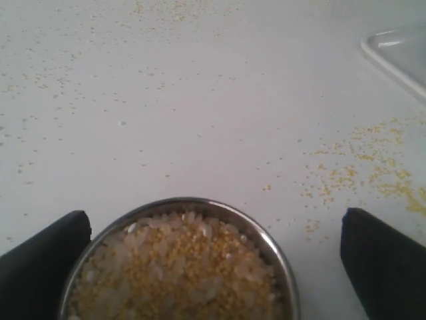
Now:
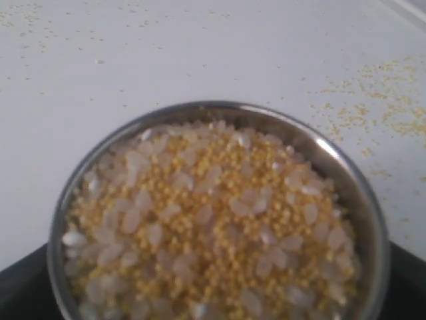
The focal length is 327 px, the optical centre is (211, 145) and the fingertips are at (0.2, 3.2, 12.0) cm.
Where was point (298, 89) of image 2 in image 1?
[295, 150]
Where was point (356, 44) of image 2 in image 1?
[348, 107]
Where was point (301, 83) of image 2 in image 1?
[298, 144]
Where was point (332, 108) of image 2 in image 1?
[325, 169]
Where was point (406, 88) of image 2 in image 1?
[391, 150]
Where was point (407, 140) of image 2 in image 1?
[390, 201]
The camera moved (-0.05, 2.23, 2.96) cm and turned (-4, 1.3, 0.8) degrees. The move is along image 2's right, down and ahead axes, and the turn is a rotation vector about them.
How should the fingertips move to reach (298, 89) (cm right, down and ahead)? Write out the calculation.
Match in image 1: (295, 150)
Lens distortion: small
With the camera's turn undone = (295, 150) rotated by (4, -1.3, -0.8) degrees = (287, 126)
Parallax in y = 126 - 89 = 37 px
Pixels from centre = 126 - 145 = -19 px
Depth = (focal length * move down - pixels from centre * move ahead) / parallax = (327 * 2.23 - (-19) * 2.96) / 37 = (729.21 - (-56.24)) / 37 = 785.45 / 37 = 21.2 cm
Right of the camera = (x - centre x) * depth / focal length = (298 - 211) * 21.2 / 327 = 5.6 cm
Down from the camera = (y - centre y) * depth / focal length = (89 - 145) * 21.2 / 327 = -3.6 cm
Offset = (right, down, depth) - fingertips = (5.6, -3.6, 21.2) - (0.2, 3.2, 12.0) = (5.4, -6.8, 9.2) cm
Between the fingers? no
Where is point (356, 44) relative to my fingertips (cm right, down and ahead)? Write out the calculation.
Match in image 1: (348, 107)
Lens distortion: small
With the camera's turn undone = (348, 107) rotated by (4, -1.3, -0.8) degrees = (340, 82)
Parallax in y = 82 - 44 = 38 px
Pixels from centre = 82 - 145 = -63 px
Depth = (focal length * move down - pixels from centre * move ahead) / parallax = (327 * 2.23 - (-63) * 2.96) / 38 = (729.21 - (-186.48)) / 38 = 915.69 / 38 = 24.1 cm
Right of the camera ~ 10.5 cm
Down from the camera ~ -7.3 cm
Offset = (right, down, depth) - fingertips = (10.5, -7.3, 24.1) - (0.2, 3.2, 12.0) = (10.3, -10.5, 12.1) cm
Between the fingers? no
